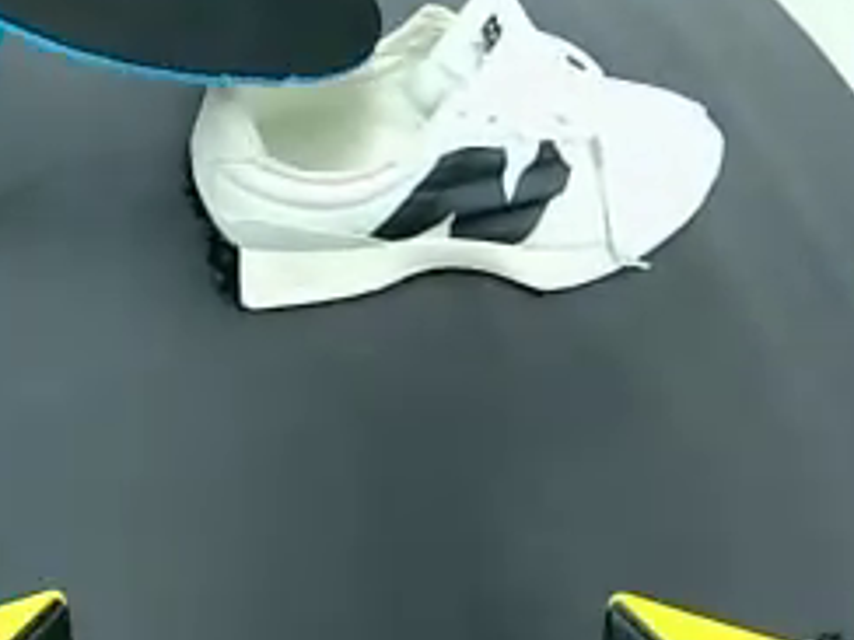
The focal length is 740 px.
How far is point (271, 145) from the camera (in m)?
0.32
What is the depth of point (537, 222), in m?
0.35
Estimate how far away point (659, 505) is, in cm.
31.5
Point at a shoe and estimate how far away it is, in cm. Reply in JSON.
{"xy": [474, 145], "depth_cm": 31.5}
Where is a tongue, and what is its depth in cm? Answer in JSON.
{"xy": [491, 15], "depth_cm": 28.2}
